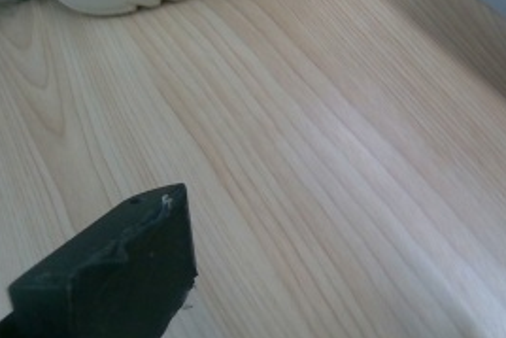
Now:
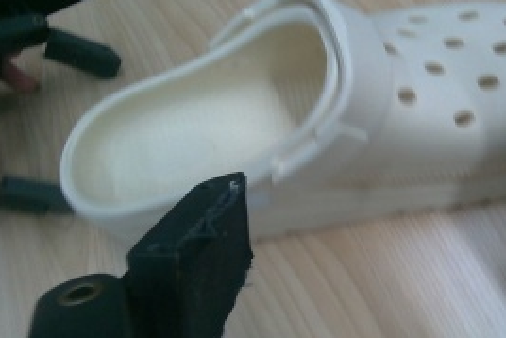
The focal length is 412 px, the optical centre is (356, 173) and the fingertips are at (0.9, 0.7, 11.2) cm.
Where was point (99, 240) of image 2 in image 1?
[42, 12]
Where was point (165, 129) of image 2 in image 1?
out of view
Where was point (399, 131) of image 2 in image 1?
out of view
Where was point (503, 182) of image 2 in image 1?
out of view
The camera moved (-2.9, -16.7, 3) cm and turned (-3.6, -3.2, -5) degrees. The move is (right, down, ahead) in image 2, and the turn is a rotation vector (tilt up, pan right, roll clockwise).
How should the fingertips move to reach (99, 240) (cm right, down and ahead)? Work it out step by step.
In image 1: (42, 12)
Lens distortion: small
Without the rotation = (42, 12) rotated by (3.6, 3.2, 5) degrees = (85, -37)
Shift in y = -37 − 240 = -277 px
Pixels from centre = -37 − 173 = -210 px
Depth = (focal length × move down − pixels from centre × move ahead) ÷ shift = (412 × (-16.7) − (-210) × 3) ÷ (-277) = (-6880.4 − (-630)) ÷ (-277) = -6250.4 ÷ (-277) = 22.6 cm
Right of the camera = (x − centre x) × depth ÷ focal length = (99 − 356) × 22.6 ÷ 412 = -14.1 cm
Down from the camera = (y − centre y) × depth ÷ focal length = (240 − 173) × 22.6 ÷ 412 = 3.7 cm
Offset = (right, down, depth) − fingertips = (-14.1, 3.7, 22.6) − (0.9, 0.7, 11.2) = (-15.0, 3.0, 11.4) cm
Between the fingers? no
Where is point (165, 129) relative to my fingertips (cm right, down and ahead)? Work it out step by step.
In image 1: out of view, so can't triangulate
Estimated depth ≈ 21.0 cm
Right of the camera = (x − centre x) × depth ÷ focal length = (165 − 356) × 21.0 ÷ 412 = -9.7 cm
Down from the camera = (y − centre y) × depth ÷ focal length = (129 − 173) × 21.0 ÷ 412 = -2.2 cm
Offset = (right, down, depth) − fingertips = (-9.7, -2.2, 21.0) − (0.9, 0.7, 11.2) = (-10.6, -2.9, 9.8) cm
Between the fingers? no
